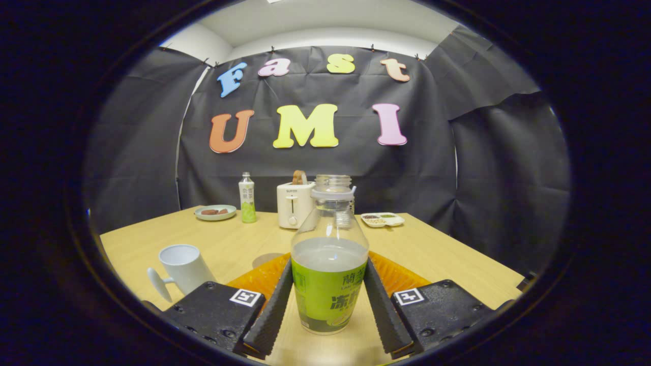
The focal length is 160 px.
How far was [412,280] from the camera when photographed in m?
0.083

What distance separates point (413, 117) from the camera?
0.799 meters

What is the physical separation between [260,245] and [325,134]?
67.0cm

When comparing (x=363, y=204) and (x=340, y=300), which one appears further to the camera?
(x=363, y=204)

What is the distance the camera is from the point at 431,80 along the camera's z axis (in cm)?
75.4

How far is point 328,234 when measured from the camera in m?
0.110

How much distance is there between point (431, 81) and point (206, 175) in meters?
1.681

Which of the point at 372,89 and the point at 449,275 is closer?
the point at 449,275

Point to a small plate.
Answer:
(215,212)

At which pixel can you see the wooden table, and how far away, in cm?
[447,259], 25.7 cm

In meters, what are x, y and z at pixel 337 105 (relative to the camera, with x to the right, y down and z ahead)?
(0.044, -0.517, 0.818)

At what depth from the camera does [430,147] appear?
2.605 feet

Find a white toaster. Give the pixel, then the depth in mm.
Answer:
(294, 204), 507 mm

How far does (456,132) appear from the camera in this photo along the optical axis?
721mm

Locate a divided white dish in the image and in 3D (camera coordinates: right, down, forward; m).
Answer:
(381, 219), at (0.195, 0.143, 0.588)

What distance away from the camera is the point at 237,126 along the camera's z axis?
0.794 metres

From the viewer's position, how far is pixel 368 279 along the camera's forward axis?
0.105m

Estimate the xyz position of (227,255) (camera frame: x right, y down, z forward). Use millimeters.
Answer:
(-242, 187, 295)

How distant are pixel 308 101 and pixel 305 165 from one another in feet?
1.443

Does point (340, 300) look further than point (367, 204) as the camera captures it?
No

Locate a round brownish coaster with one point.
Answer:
[265, 258]

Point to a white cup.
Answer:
(184, 266)

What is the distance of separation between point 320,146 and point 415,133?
552mm
